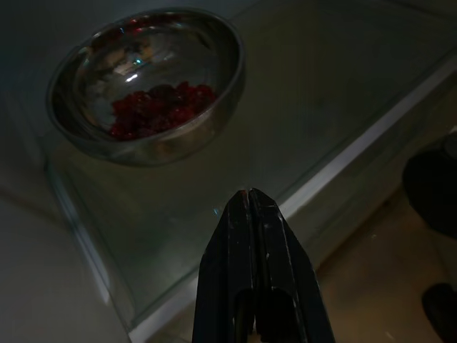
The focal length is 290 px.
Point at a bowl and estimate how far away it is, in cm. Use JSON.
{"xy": [151, 49], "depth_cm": 29.1}
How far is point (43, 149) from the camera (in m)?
0.306
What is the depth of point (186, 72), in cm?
29.9
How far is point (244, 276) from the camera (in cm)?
6.9
